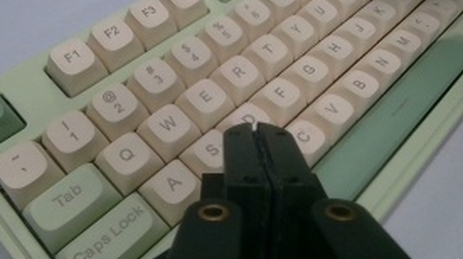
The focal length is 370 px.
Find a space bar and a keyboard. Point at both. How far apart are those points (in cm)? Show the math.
Space bar: at (347, 169), depth: about 13.2 cm
Keyboard: at (335, 39), depth: about 16.5 cm
Difference across the image: about 5.6 cm
Depth difference = 16.5 - 13.2 = 3.3 cm
Total distance = sqrt(difference across the image^2 + depth difference^2) = sqrt(5.6^2 + 3.3^2) = 6.5 cm
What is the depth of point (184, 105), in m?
0.14
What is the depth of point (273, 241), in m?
0.07
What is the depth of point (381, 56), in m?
0.16
